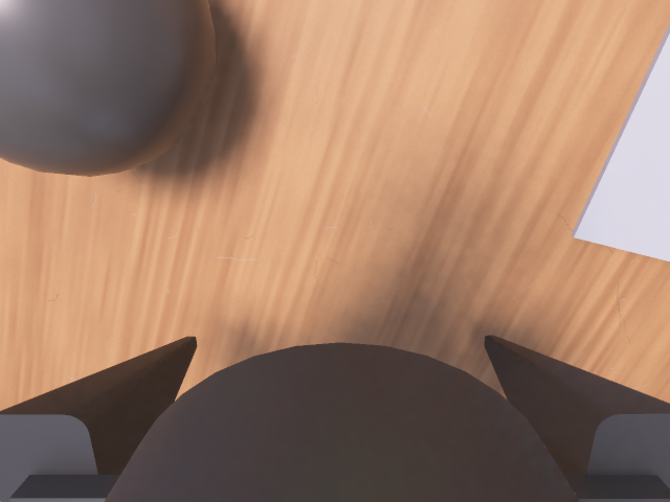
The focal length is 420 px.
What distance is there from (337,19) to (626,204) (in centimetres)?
11.0

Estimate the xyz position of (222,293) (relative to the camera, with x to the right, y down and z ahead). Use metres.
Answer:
(-0.042, 0.016, 0.158)

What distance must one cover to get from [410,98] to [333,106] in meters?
0.024

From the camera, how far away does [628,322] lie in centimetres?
15.6

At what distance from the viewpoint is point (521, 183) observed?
14.0 cm

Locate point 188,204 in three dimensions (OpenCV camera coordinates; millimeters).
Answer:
(-51, -16, 147)

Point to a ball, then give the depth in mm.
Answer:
(101, 81), 79 mm

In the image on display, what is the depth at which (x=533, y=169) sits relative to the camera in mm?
138

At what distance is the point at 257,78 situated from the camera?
13.2 cm

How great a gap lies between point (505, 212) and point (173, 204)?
0.115m

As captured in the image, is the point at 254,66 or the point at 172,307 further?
the point at 172,307

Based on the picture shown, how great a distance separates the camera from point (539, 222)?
0.144m

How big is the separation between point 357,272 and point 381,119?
2.11 inches

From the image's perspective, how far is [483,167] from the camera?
139mm

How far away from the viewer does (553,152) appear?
0.136 meters

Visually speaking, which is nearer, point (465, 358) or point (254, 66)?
point (254, 66)

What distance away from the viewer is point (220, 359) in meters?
0.169
